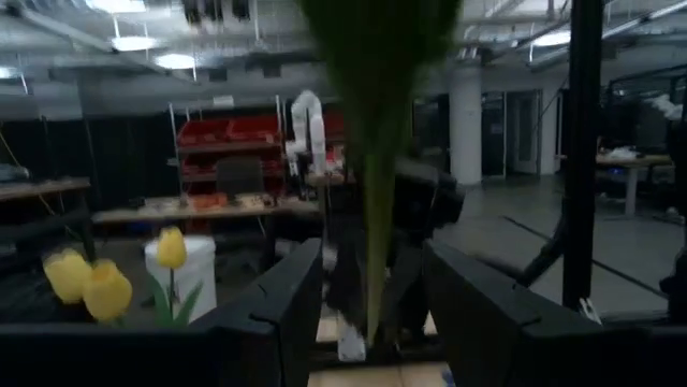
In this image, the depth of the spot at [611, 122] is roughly 461 centimeters.
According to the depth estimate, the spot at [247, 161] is 334 centimeters from the camera.
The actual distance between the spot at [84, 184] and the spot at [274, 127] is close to 184 centimeters.
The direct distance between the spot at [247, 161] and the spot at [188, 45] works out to 183 centimeters.
